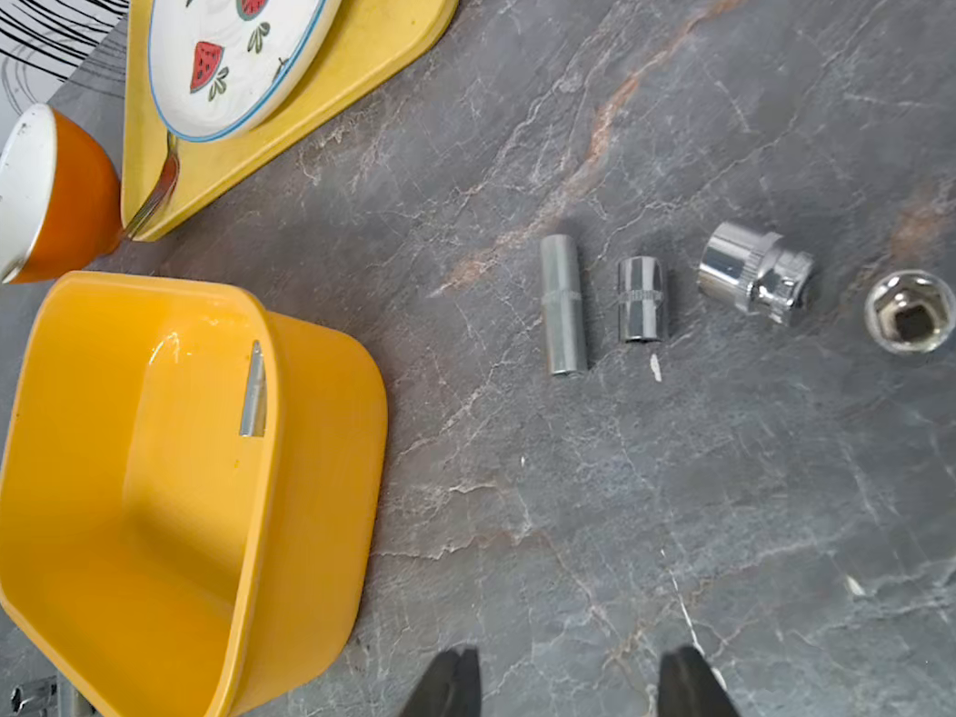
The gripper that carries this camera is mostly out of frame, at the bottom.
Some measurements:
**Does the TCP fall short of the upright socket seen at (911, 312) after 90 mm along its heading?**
No

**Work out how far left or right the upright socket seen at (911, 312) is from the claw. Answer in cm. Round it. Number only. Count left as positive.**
-8

